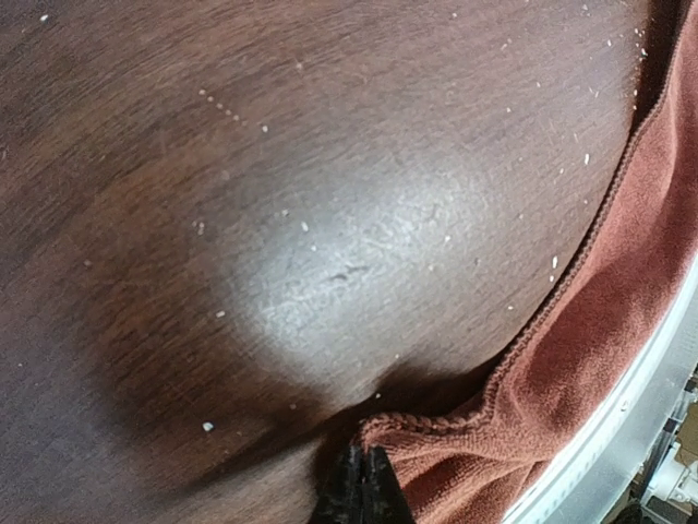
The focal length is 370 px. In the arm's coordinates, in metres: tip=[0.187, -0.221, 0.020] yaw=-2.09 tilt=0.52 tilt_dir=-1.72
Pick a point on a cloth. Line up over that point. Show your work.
Cloth: pixel (464, 464)
Going straight down, the gripper lands at: (338, 433)
Error right in the picture: about 0.044 m
Error up in the picture: about -0.023 m
Picture right, in the arm's axes = (cos(yaw), sin(yaw)) = (cos(-2.09), sin(-2.09)) = (-0.496, -0.868)
Picture up, in the arm's axes = (-sin(yaw), cos(yaw)) = (0.868, -0.496)
Move = error right * picture right + error up * picture up = 0.044 * (-0.496, -0.868) + (-0.023) * (0.868, -0.496) = (-0.042, -0.027) m
Target = tip + move = (0.187, -0.221) + (-0.042, -0.027) = (0.145, -0.248) m
Length of the move = sqrt((-0.042)^2 + (-0.027)^2) = 0.050 m
Lined up already (within 0.02 m)? 0.050 >= 0.02, so no
